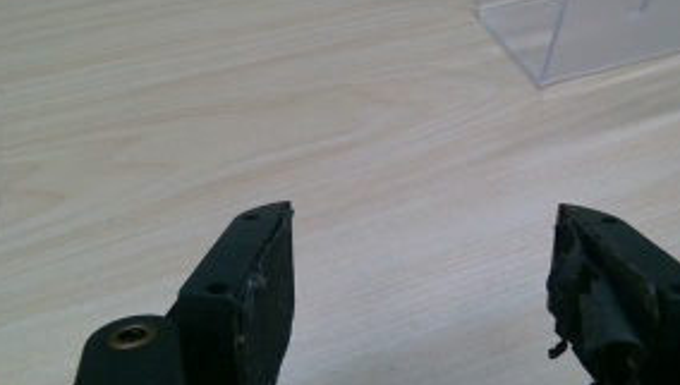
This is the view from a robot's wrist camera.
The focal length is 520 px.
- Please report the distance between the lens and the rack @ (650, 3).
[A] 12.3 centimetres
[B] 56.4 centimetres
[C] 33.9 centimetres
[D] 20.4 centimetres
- D
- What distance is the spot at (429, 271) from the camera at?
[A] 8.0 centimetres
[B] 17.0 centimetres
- B
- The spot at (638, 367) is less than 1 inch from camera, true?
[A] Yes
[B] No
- B
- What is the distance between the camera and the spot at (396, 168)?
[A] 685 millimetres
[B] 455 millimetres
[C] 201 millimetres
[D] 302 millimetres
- C
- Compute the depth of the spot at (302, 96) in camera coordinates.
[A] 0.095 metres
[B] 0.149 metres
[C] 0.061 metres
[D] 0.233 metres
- D
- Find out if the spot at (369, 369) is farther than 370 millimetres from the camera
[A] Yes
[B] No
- B
